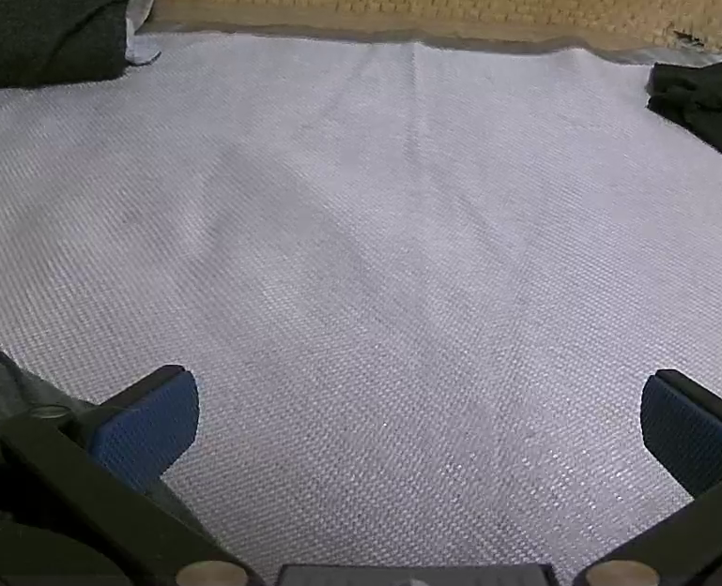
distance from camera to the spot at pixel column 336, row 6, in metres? 0.692 m
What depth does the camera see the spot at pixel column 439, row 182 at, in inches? 21.1 in
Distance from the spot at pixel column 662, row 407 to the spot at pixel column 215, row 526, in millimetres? 276 mm
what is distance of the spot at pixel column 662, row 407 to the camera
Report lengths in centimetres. 12.4 cm
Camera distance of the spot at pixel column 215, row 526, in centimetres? 34.8 cm
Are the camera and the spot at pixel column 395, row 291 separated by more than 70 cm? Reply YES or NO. NO
